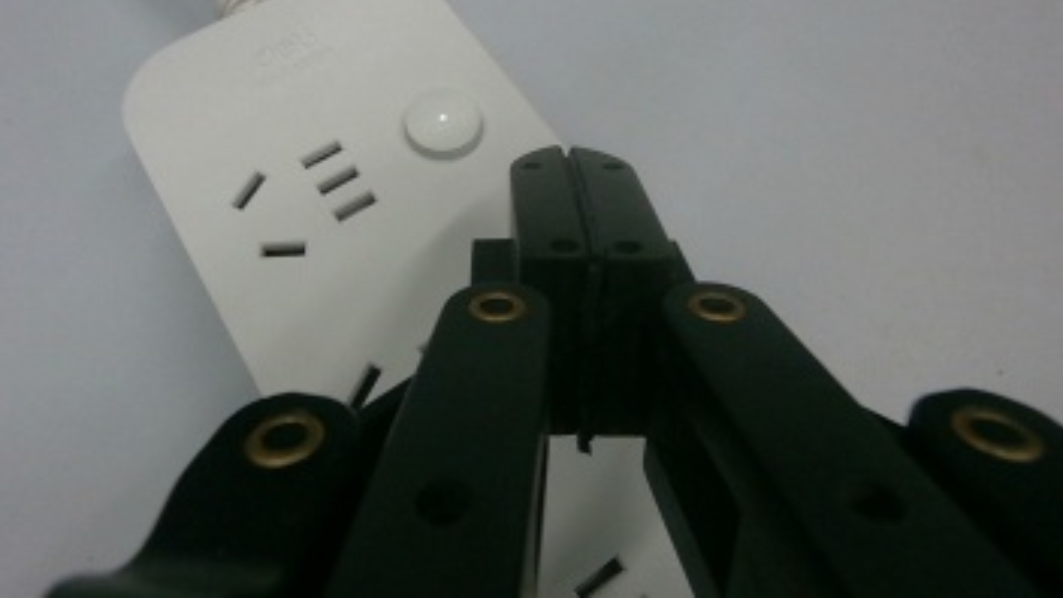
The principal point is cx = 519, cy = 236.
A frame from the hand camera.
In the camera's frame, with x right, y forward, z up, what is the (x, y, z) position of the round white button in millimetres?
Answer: (-15, 124, 21)
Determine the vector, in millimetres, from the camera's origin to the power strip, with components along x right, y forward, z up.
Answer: (-35, 115, 0)
